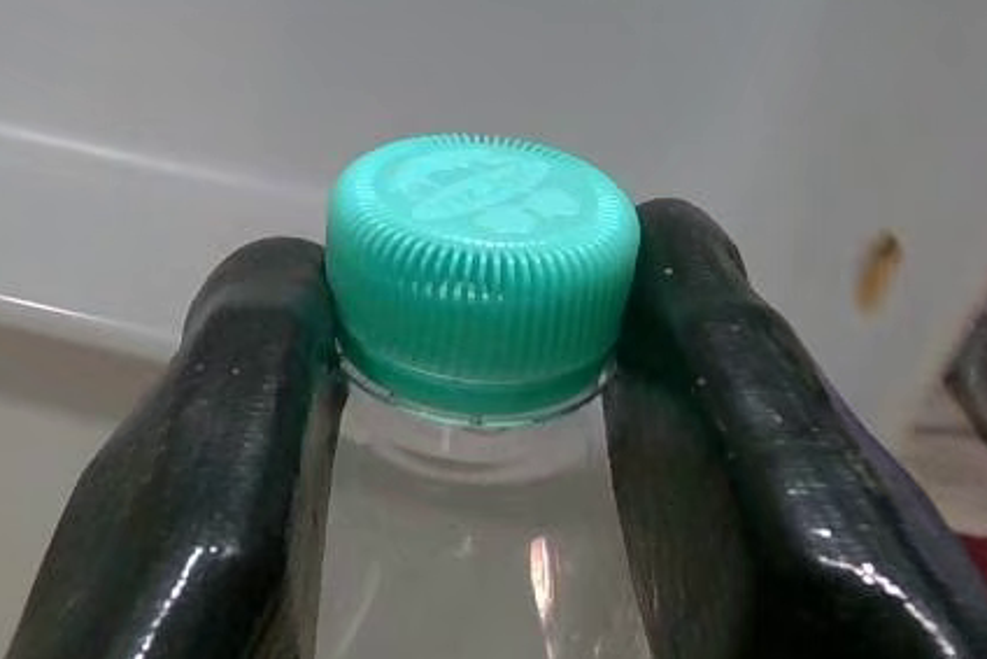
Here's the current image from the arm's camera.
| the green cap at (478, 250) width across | 2.8 cm |
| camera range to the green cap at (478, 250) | 8.0 cm |
